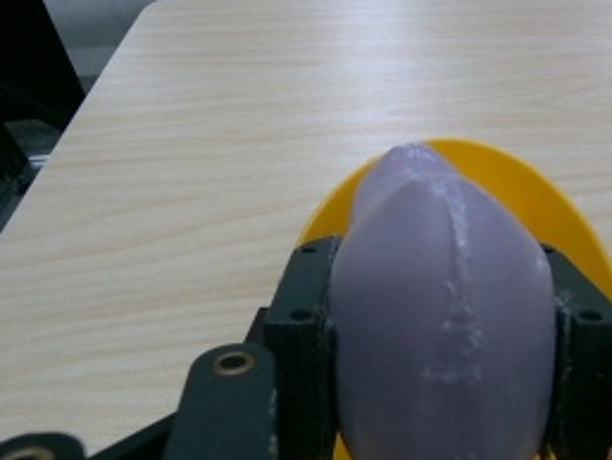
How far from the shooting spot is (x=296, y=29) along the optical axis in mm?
342

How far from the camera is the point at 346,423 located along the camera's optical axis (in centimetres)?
7.8

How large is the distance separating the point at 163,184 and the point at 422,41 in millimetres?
180

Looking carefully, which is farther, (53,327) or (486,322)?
(53,327)

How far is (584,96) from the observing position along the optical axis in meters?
0.253

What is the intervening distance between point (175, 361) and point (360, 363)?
0.375ft

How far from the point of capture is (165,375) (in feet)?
0.560

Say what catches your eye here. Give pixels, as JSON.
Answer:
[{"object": "yellow plate", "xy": [560, 210]}]

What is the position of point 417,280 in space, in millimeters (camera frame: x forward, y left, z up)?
(67, -15, -7)

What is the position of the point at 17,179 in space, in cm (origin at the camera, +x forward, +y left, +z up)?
(142.3, 71.8, 12.5)

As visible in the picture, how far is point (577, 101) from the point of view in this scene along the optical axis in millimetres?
251

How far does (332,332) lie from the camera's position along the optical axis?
0.079 m

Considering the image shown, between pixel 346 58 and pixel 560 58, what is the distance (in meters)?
0.125

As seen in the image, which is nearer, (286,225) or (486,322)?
(486,322)

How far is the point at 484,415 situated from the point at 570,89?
0.249 m

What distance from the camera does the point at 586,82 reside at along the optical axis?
26.2 centimetres

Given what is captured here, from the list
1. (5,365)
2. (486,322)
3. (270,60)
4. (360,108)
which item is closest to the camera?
(486,322)

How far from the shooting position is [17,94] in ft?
4.501
